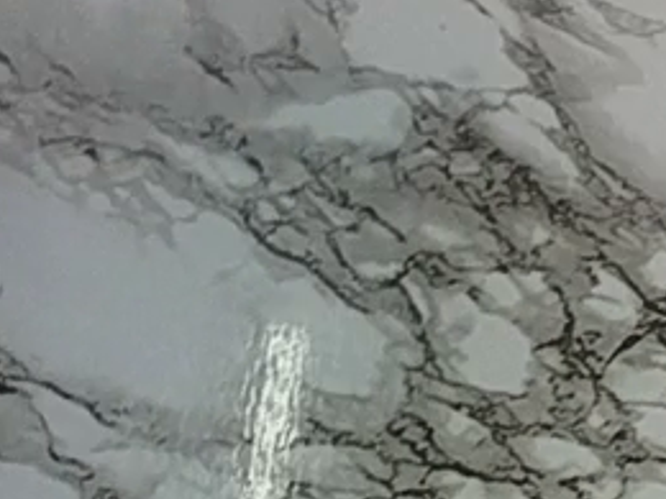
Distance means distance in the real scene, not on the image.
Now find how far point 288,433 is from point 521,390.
Around 63 mm.
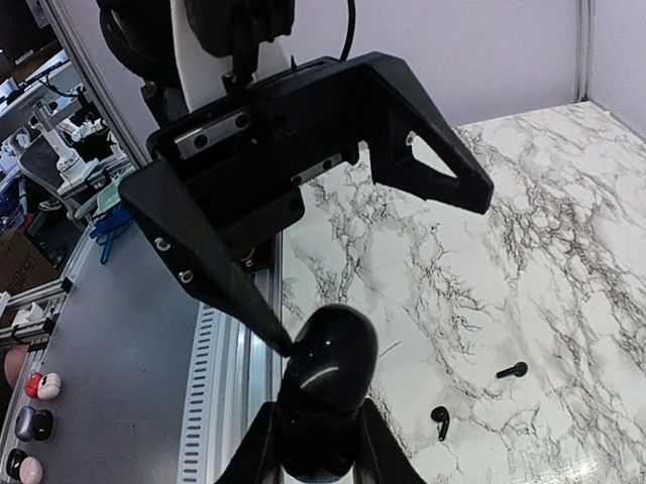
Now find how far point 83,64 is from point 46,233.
Around 3278 mm.
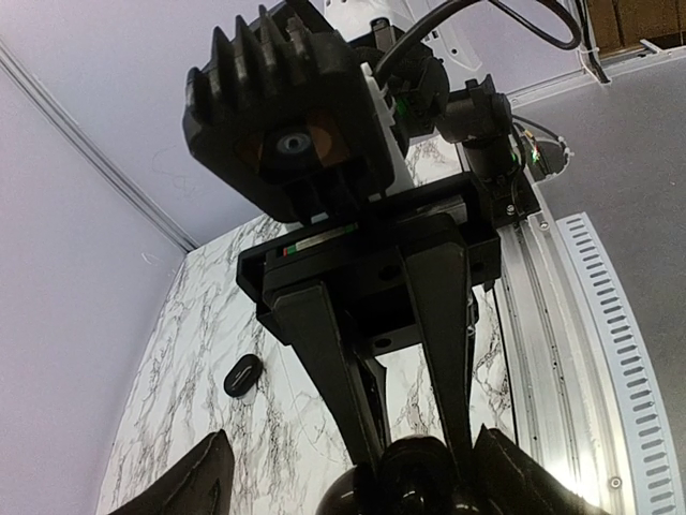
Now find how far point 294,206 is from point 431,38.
Around 323 mm.
